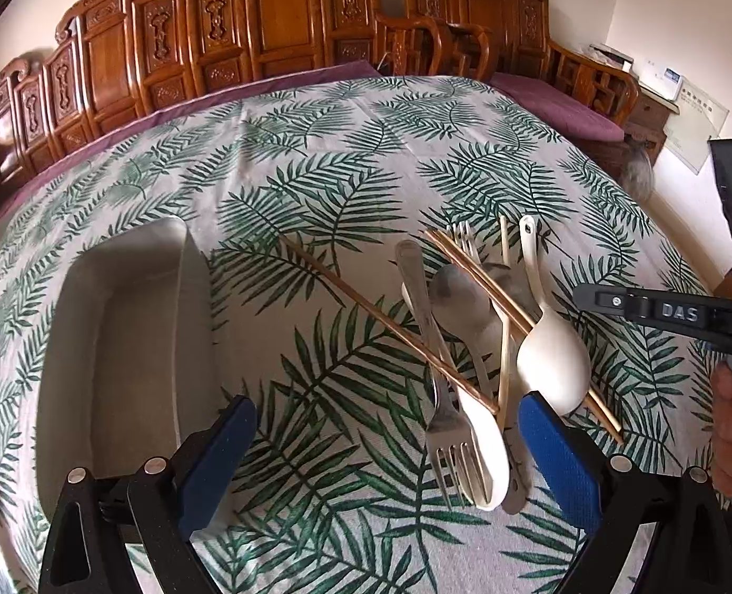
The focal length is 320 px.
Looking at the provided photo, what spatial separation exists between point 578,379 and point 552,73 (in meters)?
1.564

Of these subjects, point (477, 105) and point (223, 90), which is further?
point (223, 90)

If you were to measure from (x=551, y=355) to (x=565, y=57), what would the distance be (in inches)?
59.26

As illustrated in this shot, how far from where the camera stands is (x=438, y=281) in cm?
21.3

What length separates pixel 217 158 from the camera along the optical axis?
0.355 meters

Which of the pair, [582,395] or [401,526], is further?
[582,395]

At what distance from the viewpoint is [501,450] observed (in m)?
0.148

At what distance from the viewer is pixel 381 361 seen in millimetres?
196

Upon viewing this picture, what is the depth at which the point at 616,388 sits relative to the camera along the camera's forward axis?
0.576 feet

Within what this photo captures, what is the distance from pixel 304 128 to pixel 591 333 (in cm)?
41.1

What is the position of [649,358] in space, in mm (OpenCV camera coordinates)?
(231, 49, 187)

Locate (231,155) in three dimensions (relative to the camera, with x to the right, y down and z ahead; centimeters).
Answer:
(-17.1, -17.7, 35.6)

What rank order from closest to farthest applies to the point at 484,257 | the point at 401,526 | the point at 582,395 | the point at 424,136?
the point at 401,526 < the point at 582,395 < the point at 484,257 < the point at 424,136

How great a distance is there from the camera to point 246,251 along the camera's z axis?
0.254m

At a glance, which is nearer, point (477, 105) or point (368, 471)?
point (368, 471)

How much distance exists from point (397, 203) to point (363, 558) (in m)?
0.274

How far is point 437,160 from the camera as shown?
1.106ft

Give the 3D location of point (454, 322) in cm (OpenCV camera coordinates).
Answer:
(5.8, 1.7, 20.8)

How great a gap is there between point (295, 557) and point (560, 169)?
0.476 m

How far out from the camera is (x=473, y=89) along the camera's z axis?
1.731 ft

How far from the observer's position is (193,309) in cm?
18.0

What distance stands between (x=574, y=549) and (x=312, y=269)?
0.865 ft

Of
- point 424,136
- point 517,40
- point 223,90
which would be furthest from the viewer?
point 517,40
